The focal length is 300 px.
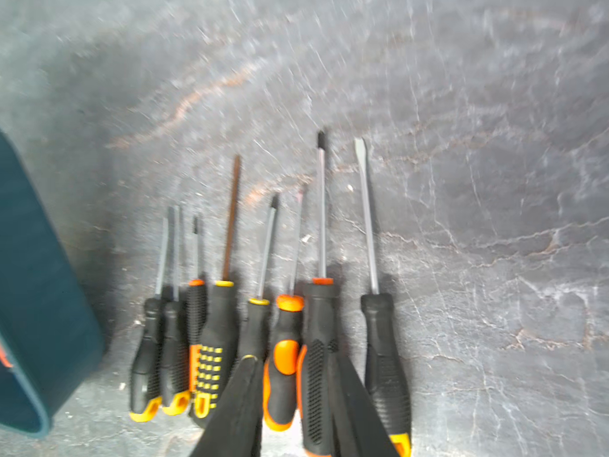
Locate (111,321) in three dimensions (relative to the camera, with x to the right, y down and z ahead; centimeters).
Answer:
(-18.5, 8.2, 28.4)

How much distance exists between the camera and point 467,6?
8.09 inches

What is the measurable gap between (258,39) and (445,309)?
0.820 feet

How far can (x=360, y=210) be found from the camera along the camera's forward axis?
0.712 feet

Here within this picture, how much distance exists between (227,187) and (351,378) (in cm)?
20.0

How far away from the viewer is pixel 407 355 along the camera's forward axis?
20.2 centimetres

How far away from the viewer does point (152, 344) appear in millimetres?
244

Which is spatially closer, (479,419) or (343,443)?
(343,443)

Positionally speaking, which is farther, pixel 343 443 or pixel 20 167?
pixel 20 167

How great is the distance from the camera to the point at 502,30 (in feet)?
0.645

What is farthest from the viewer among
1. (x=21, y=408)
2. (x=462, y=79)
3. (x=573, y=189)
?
(x=21, y=408)

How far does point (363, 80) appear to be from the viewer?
0.223m

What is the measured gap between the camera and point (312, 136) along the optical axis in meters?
0.232

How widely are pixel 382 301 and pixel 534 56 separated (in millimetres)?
173

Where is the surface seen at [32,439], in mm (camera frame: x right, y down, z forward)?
(-278, 200, 307)

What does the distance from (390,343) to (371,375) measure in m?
0.021

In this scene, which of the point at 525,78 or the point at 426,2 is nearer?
the point at 525,78

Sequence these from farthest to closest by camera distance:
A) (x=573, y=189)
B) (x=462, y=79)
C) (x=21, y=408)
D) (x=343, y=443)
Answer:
1. (x=21, y=408)
2. (x=462, y=79)
3. (x=573, y=189)
4. (x=343, y=443)

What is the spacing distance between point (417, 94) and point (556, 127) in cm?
8.3

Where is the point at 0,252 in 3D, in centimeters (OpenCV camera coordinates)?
(-20.3, 1.5, 19.2)

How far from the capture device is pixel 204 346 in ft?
0.725

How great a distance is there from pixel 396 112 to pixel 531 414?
0.188 meters

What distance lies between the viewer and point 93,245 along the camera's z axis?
0.300 meters
